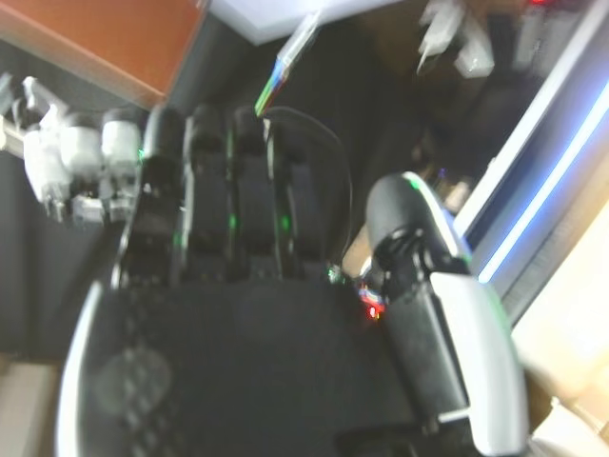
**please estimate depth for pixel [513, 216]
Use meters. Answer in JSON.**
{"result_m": 0.422}

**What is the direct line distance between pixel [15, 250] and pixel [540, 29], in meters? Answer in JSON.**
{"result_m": 1.192}

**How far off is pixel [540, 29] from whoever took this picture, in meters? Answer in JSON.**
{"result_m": 0.533}

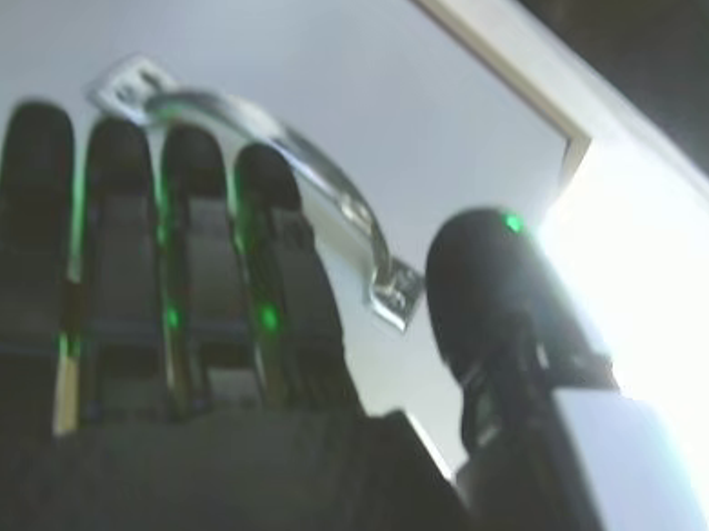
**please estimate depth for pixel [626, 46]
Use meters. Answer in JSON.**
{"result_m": 0.803}

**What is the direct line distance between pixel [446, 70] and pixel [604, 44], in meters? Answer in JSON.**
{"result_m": 0.564}

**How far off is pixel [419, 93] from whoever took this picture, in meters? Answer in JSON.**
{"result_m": 0.330}

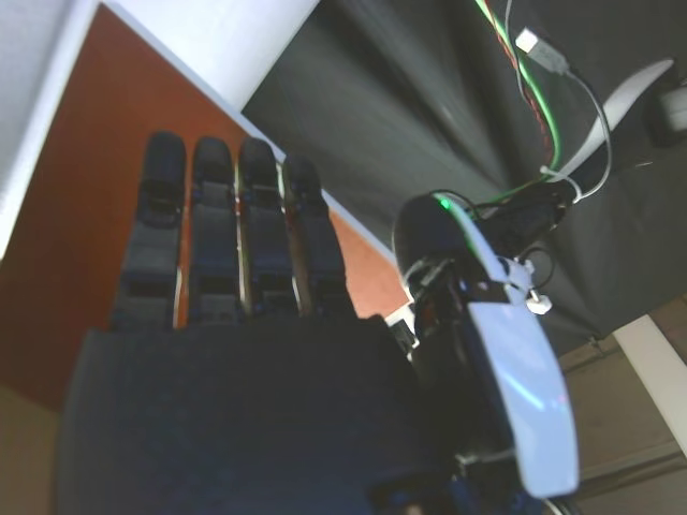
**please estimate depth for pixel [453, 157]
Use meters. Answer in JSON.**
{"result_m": 0.649}

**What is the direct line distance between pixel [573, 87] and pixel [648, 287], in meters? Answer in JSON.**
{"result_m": 0.491}

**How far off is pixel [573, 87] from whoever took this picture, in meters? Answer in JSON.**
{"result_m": 0.563}

